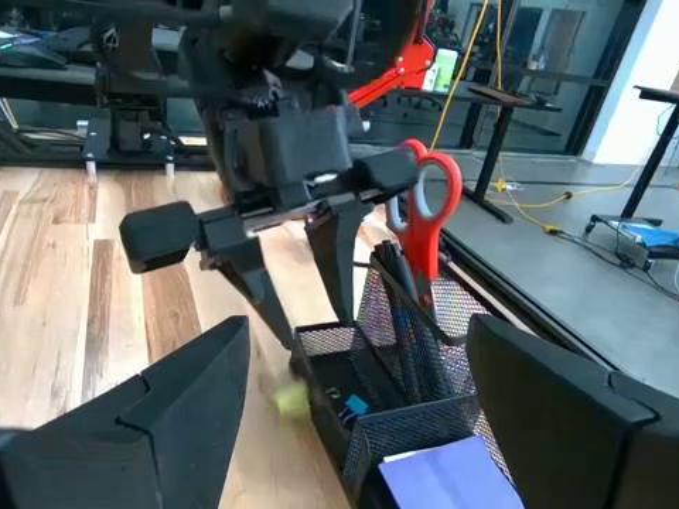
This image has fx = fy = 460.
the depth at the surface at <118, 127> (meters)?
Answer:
Maybe 0.643 meters.
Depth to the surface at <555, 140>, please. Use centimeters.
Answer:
Around 533.8 centimeters.
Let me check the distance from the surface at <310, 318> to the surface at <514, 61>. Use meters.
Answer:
The distance is about 4.869 meters.
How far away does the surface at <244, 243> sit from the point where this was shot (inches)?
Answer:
Roughly 10.6 inches.
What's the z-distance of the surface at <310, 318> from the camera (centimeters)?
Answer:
42.8 centimeters from the camera.
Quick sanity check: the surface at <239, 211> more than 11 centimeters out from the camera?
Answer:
Yes.
